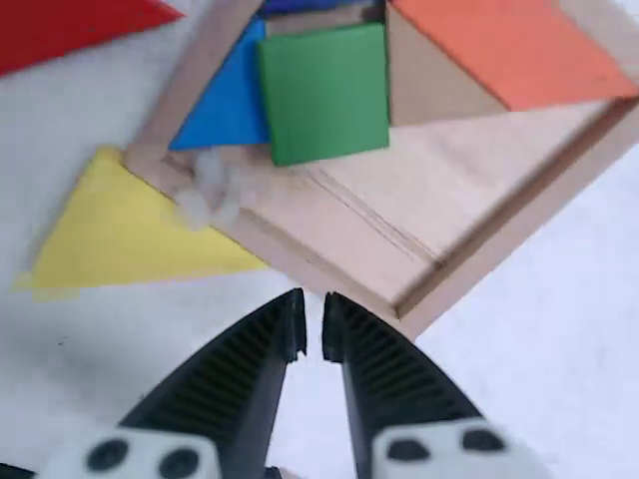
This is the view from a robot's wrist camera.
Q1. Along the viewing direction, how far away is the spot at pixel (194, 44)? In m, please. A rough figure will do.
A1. 0.13 metres

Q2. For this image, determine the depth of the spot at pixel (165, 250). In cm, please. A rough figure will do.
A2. 16 centimetres

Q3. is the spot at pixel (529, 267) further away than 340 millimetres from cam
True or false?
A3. false

